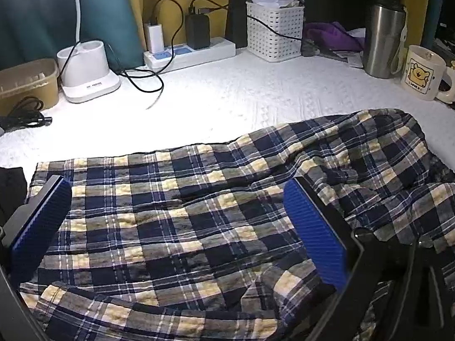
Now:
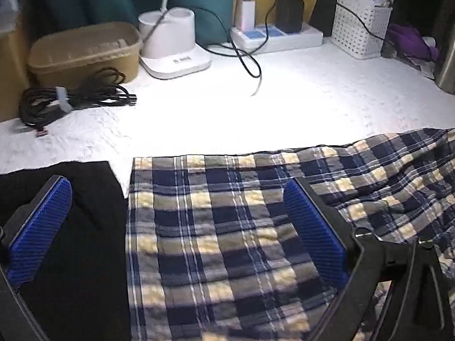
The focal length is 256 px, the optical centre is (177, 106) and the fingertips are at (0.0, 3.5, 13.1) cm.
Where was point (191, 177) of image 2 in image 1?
[75, 175]
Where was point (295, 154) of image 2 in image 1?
[169, 153]
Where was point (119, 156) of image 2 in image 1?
[30, 163]
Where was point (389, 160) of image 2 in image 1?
[274, 152]
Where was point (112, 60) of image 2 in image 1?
[32, 90]
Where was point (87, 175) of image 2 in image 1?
[3, 175]
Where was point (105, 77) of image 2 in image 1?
[27, 104]
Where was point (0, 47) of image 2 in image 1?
out of view
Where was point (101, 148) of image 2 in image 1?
[19, 158]
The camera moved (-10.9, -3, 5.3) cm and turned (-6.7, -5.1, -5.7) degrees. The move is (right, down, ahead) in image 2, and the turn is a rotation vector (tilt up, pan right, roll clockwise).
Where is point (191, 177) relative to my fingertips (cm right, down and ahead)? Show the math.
Match in image 1: (75, 175)
Lens distortion: too large to triangulate
Estimated depth ≈ 23.2 cm
Right of the camera ≈ 1.3 cm
Down from the camera ≈ 6.6 cm
From the fingertips = (right, down, depth) - fingertips = (1.3, 6.6, 23.2) - (0.0, 3.5, 13.1) = (1.3, 3.1, 10.1) cm
Between the fingers? no
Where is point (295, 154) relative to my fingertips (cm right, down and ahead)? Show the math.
Match in image 1: (169, 153)
Lens distortion: too large to triangulate
Estimated depth ≈ 24.1 cm
Right of the camera ≈ 12.3 cm
Down from the camera ≈ 5.0 cm
From the fingertips = (right, down, depth) - fingertips = (12.3, 5.0, 24.1) - (0.0, 3.5, 13.1) = (12.3, 1.5, 11.0) cm
Between the fingers? no
